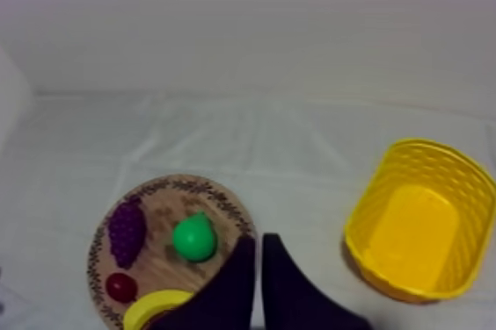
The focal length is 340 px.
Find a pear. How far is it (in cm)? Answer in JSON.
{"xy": [193, 238], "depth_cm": 47.7}
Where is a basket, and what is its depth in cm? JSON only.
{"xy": [424, 143], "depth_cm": 44.8}
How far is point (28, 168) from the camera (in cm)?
67.9
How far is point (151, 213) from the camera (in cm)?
56.6
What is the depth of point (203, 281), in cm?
48.9
